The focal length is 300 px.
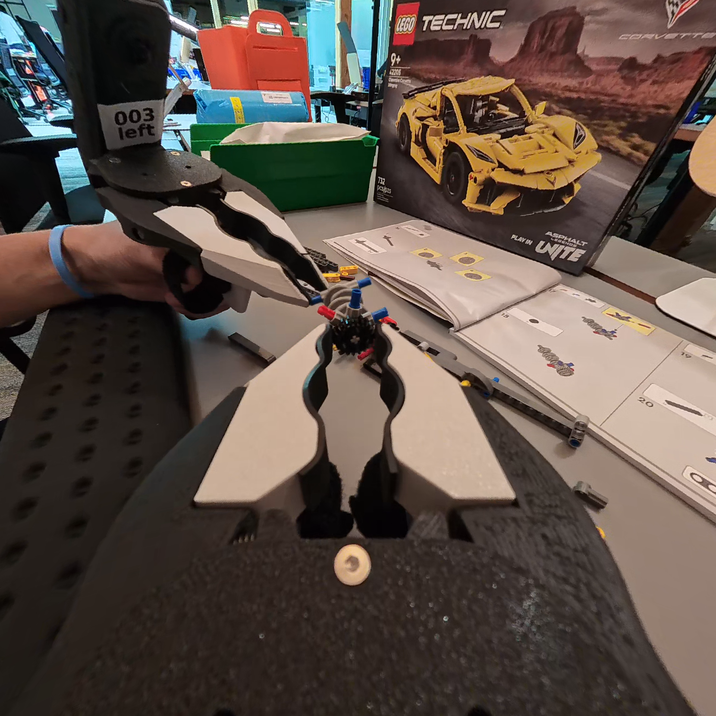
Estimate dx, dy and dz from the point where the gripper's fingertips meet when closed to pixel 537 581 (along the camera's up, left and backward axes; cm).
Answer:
(-5.1, -2.9, 10.5)

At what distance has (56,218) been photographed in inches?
37.68

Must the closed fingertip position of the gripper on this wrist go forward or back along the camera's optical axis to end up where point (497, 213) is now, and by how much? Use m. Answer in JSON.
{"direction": "forward", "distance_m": 0.284}

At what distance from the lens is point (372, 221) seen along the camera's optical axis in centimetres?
51.5

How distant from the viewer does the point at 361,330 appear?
14.1cm

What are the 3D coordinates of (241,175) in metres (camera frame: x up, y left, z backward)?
(0.277, 0.177, -0.456)

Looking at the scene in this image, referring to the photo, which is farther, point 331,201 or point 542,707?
point 331,201

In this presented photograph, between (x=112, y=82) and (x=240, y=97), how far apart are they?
1.123m

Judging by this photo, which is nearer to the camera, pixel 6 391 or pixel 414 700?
pixel 414 700

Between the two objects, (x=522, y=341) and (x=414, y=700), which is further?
(x=522, y=341)

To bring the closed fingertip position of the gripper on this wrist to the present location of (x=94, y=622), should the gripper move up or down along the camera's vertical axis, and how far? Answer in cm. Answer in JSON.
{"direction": "down", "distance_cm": 5.6}

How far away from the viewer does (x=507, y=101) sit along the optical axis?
1.221 ft

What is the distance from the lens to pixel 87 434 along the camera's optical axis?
179 millimetres

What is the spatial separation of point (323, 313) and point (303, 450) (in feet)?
0.259

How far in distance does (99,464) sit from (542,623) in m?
0.210

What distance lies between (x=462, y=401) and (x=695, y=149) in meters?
0.421

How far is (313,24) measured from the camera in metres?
4.611

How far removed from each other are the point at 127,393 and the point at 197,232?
0.119 metres

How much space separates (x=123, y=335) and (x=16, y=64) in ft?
21.462

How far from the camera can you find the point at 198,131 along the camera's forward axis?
0.553 metres

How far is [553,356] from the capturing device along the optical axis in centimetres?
27.3

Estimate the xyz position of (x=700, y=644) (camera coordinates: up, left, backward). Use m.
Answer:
(-0.131, -0.157, -0.138)

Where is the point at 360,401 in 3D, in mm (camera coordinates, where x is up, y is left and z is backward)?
(-33, -2, -233)

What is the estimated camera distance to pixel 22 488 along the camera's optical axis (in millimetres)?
155

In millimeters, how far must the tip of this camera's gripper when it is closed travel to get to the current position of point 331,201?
493

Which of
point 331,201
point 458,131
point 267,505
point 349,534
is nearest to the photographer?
point 267,505

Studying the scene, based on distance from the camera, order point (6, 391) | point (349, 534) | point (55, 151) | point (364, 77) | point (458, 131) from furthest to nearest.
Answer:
point (364, 77) > point (6, 391) > point (55, 151) > point (458, 131) > point (349, 534)
